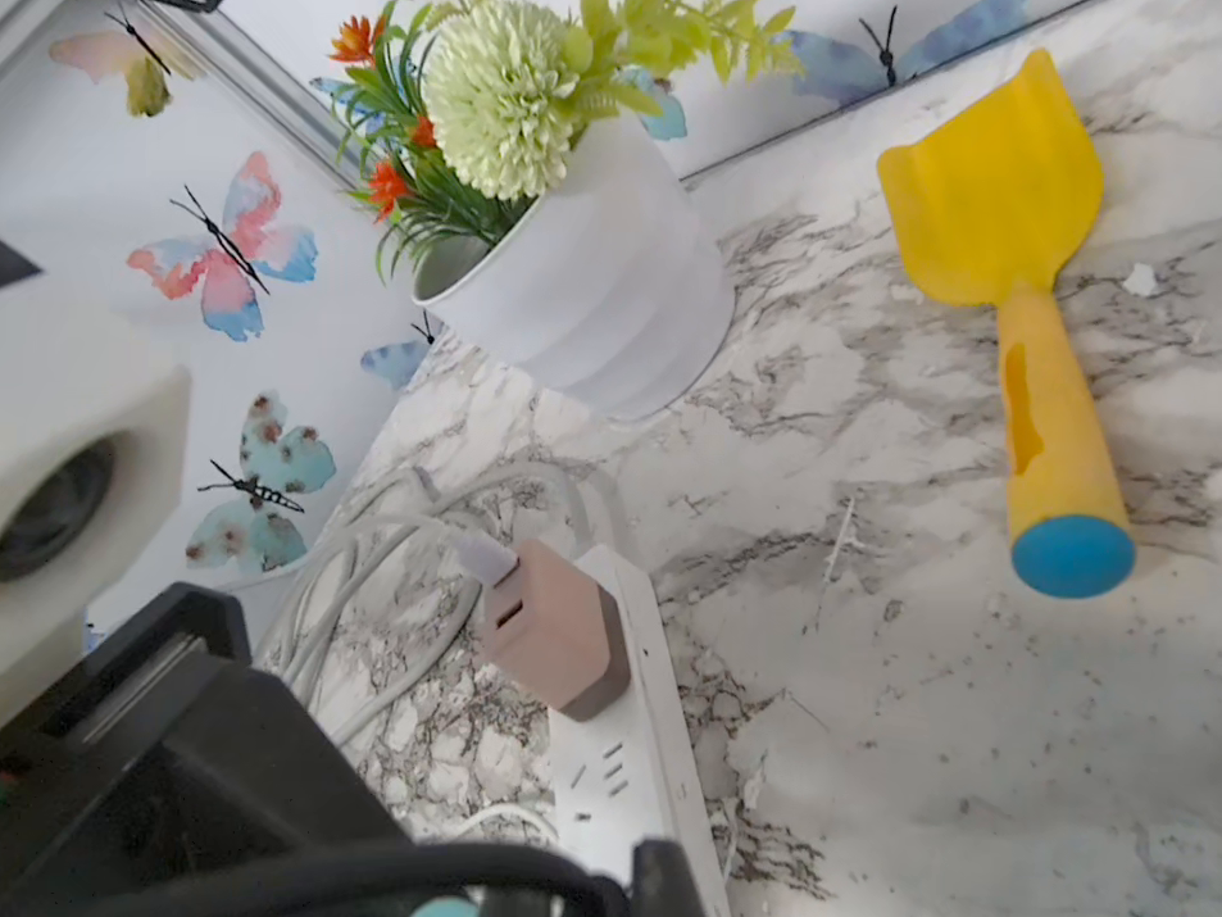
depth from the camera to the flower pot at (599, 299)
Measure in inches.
14.4 inches
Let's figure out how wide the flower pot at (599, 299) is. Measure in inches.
4.2 inches
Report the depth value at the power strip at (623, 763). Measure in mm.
267 millimetres
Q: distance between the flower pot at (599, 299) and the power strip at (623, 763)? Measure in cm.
17.6 centimetres
